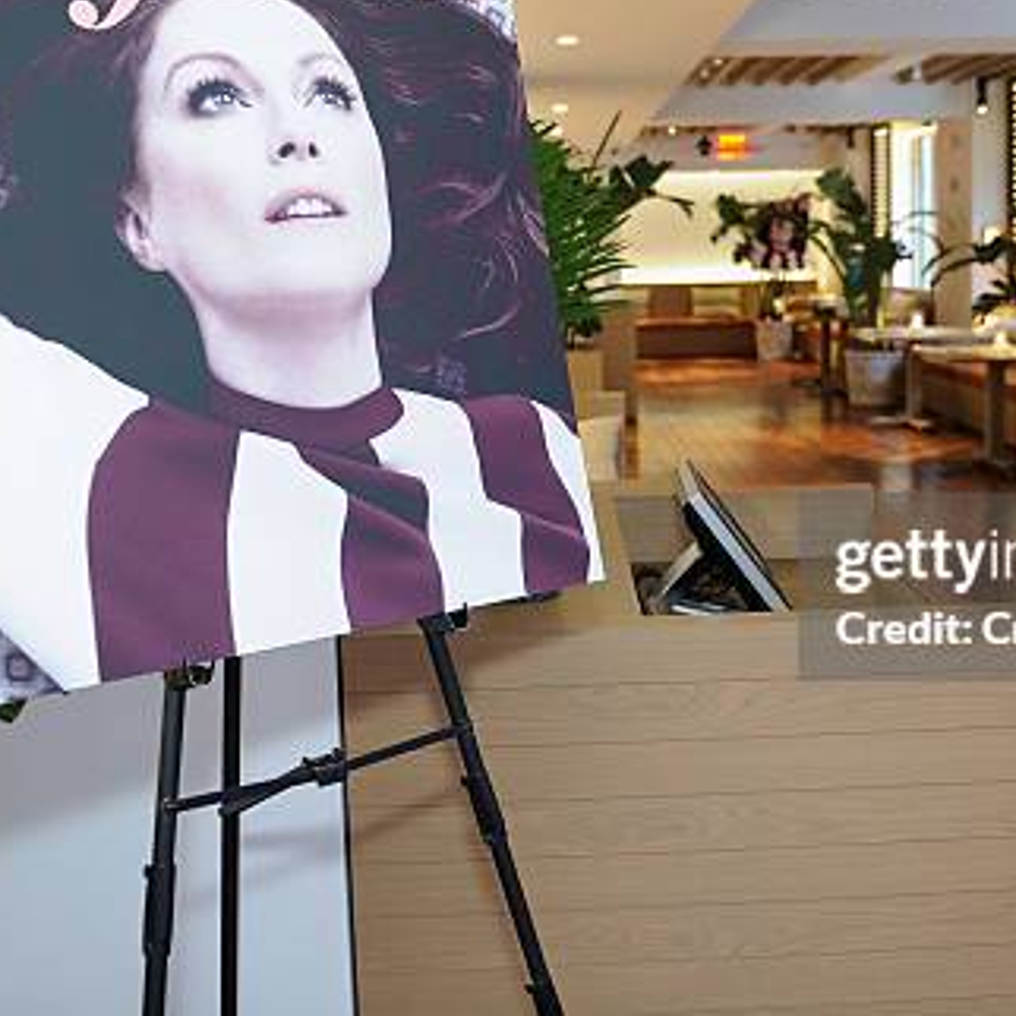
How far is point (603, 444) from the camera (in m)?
4.615
